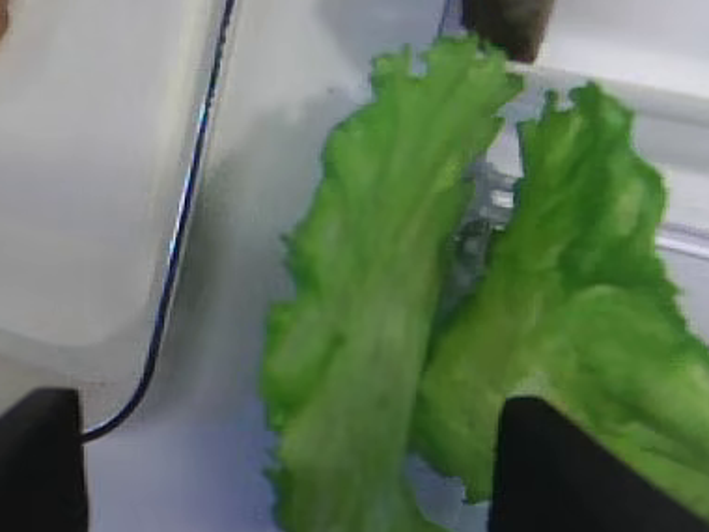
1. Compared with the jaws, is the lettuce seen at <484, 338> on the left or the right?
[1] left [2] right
[2] right
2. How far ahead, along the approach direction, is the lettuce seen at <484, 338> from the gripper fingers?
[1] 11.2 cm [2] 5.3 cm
[2] 5.3 cm
